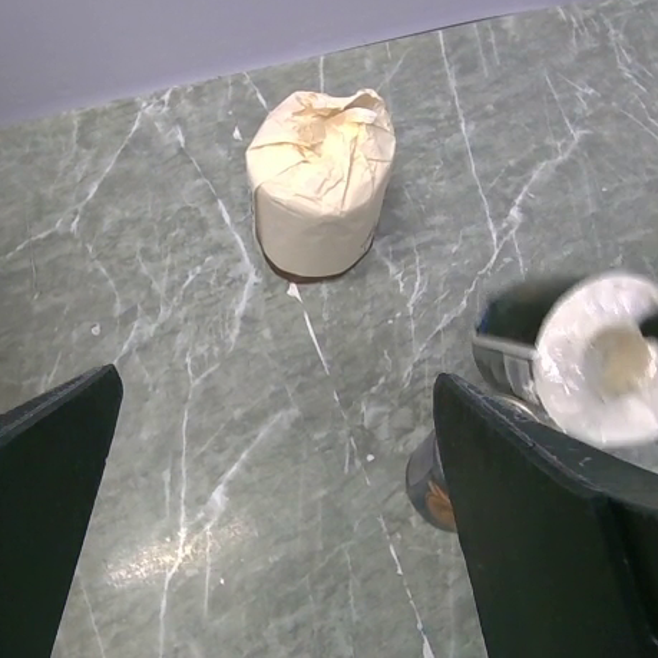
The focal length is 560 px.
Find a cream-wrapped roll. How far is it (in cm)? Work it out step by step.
Position in the image: (321, 149)
Endpoints: (318, 94), (326, 276)
Size in pixels = √((326 - 318)² + (276 - 94)²) = 182 px
Actual size ≈ 14.9 cm
Depth = focal length · actual size / size in pixels = 560 · 14.9 / 182 = 45.8 cm
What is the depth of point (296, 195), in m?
0.416
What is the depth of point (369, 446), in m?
0.447
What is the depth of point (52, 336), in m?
0.486
